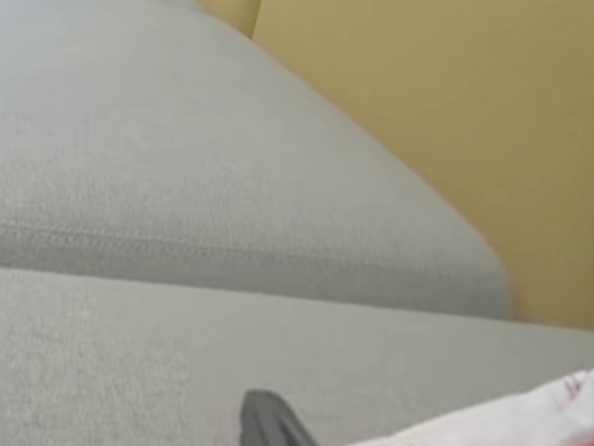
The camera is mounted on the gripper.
### Which is nearer in depth, pixel 26,19 or pixel 316,6? Answer in JSON.
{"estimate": "pixel 26,19"}

### whats closer to the camera pixel 335,84 or pixel 76,96
Answer in JSON.
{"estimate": "pixel 76,96"}

### How far is pixel 36,349 from where the picture was taken? Measure in inches. Answer in JSON.
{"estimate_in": 11.7}

